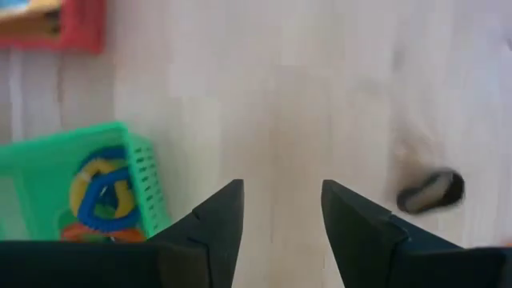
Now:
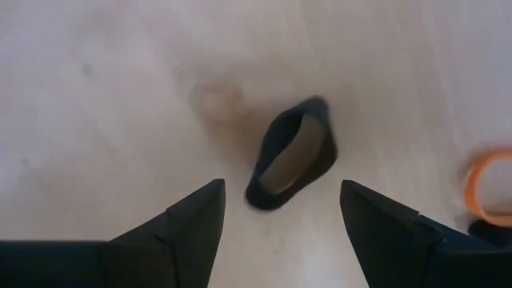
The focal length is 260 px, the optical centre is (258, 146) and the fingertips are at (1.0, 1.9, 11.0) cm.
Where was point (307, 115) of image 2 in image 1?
[442, 176]
